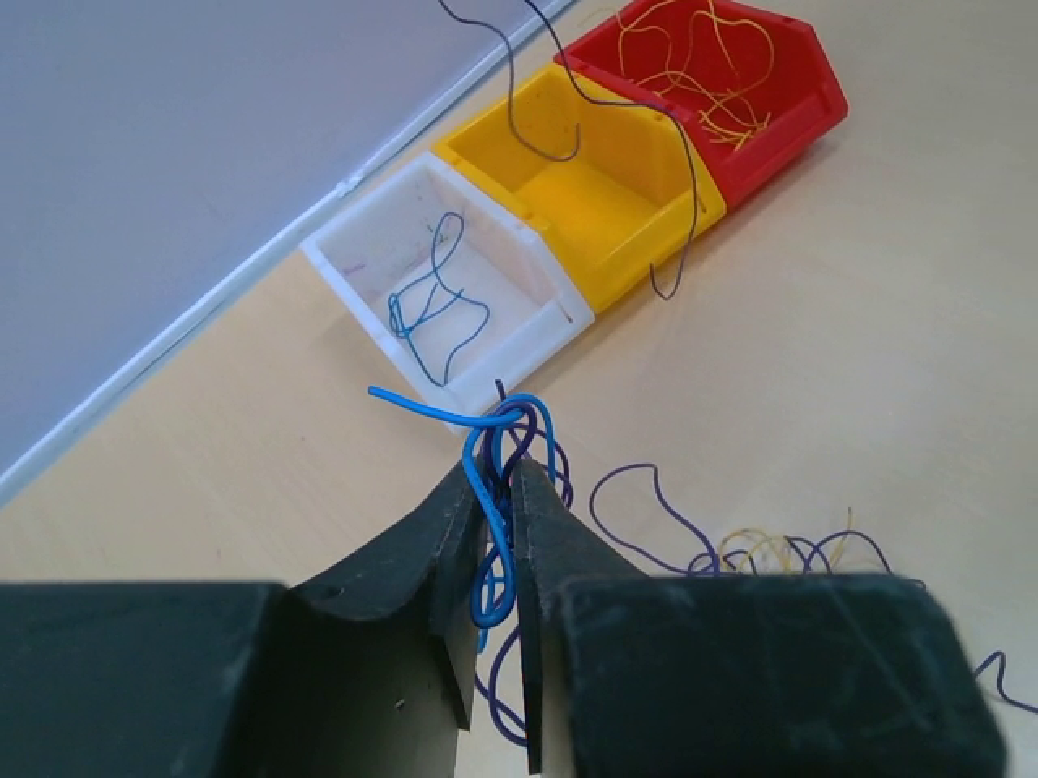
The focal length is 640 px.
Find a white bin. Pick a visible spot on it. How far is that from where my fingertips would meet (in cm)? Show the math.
Where the fingertips would meet: pixel (498, 467), depth ≈ 14.9 cm
White bin: pixel (368, 252), depth ≈ 47.8 cm
Ahead = object depth - fingertip depth = 47.8 - 14.9 = 32.9 cm
Right of the fingertips ≈ -11.1 cm
Down from the fingertips ≈ -12.7 cm
Distance = sqrt(ahead^2 + right^2 + down^2) = sqrt(32.9^2 + (-11.1)^2 + (-12.7)^2) = 37.0 cm
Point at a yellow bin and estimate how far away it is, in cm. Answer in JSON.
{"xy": [610, 209], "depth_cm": 49.2}
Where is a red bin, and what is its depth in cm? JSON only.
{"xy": [743, 73], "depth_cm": 48.6}
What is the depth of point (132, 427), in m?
0.52
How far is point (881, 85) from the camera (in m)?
0.49
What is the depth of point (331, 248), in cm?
45.7
